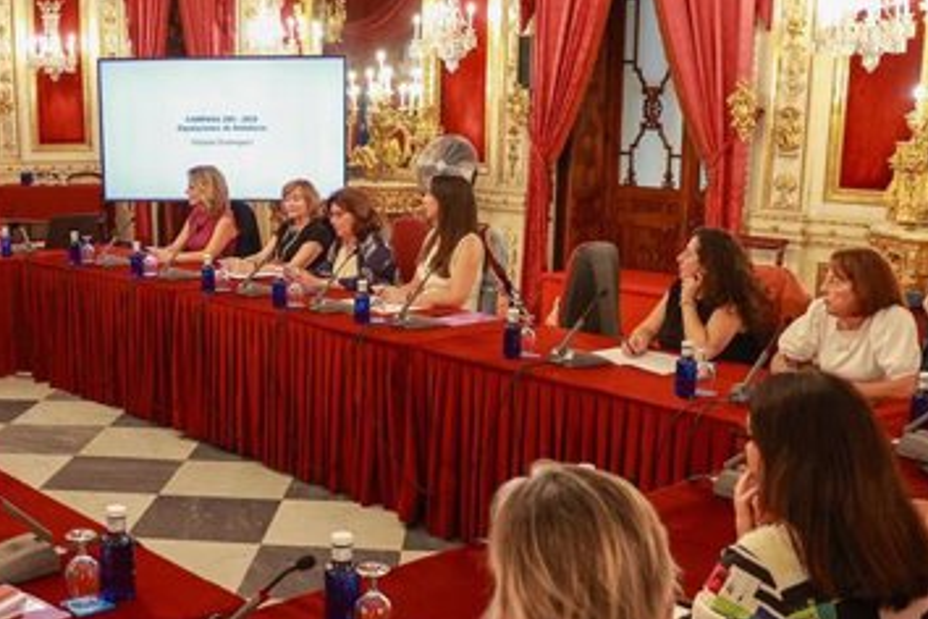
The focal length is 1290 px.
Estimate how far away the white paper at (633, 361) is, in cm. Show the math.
Edge pixels: (593, 352), (675, 367)
Real size ≈ 26.5 cm
Size in pixels = √((675 - 593)² + (367 - 352)²) = 83 px
Distance = focal length × real size / size in pixels = 1290 × 26.5 / 83 = 411.9 cm
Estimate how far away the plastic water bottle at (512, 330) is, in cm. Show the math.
Edge pixels: (514, 306), (513, 360)
Real size ≈ 17.4 cm
Size in pixels = √((514 - 513)² + (360 - 306)²) = 54 px
Distance = focal length × real size / size in pixels = 1290 × 17.4 / 54 = 415.7 cm
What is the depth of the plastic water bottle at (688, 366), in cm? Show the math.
Edge pixels: (686, 342), (686, 398)
Real size ≈ 15.9 cm
Size in pixels = 398 - 342 = 56 px
Distance = focal length × real size / size in pixels = 1290 × 15.9 / 56 = 366.3 cm
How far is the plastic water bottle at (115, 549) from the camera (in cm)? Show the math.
Edge pixels: (117, 504), (117, 605)
Real size ≈ 18.1 cm
Size in pixels = 605 - 504 = 101 px
Distance = focal length × real size / size in pixels = 1290 × 18.1 / 101 = 231.2 cm
